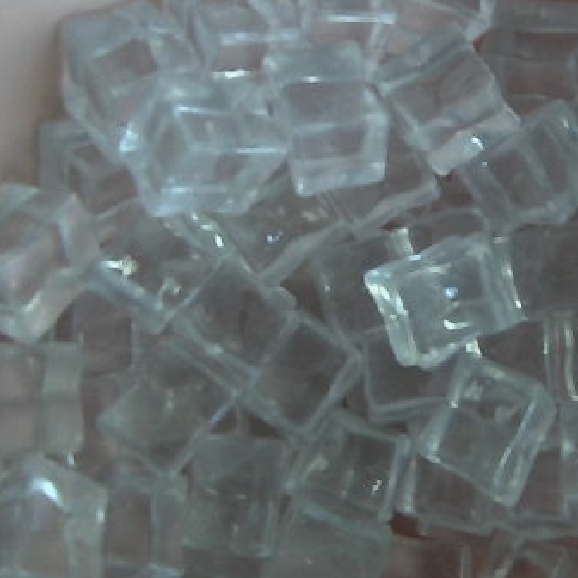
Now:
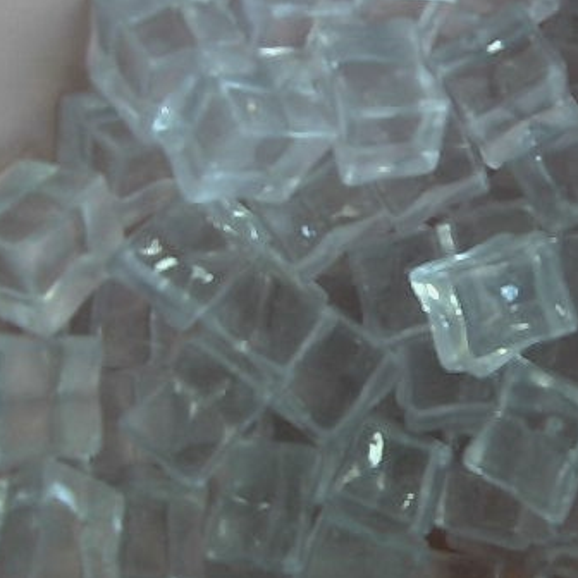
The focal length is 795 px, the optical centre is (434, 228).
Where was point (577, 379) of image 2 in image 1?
[524, 370]
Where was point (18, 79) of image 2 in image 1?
out of view
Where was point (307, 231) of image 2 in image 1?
[271, 240]
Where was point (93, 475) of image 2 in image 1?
[77, 470]
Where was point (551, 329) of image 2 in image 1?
[497, 324]
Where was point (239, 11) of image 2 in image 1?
[195, 40]
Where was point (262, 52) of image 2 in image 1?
[217, 76]
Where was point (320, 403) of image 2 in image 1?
[290, 400]
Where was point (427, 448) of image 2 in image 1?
[392, 439]
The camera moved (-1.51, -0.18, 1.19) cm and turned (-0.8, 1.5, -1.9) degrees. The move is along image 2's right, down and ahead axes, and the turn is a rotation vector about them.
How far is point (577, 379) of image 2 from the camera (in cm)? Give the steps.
Match in image 1: (524, 370)
Lens distortion: small
With the camera's turn undone = (524, 370) rotated by (0.8, -1.5, 1.9) degrees = (498, 361)
Parallax in x = 498 - 577 = -79 px
Pixels from centre = 498 - 434 = 64 px
Depth = (focal length * move right - pixels from centre * move ahead) / parallax = (795 * (-1.51) - 64 * 1.19) / (-79) = (-1200.45 - 76.16) / (-79) = -1276.61 / (-79) = 16.2 cm
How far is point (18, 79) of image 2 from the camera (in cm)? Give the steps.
Match in image 1: out of view, so can't triangulate
Estimated depth: about 14.2 cm
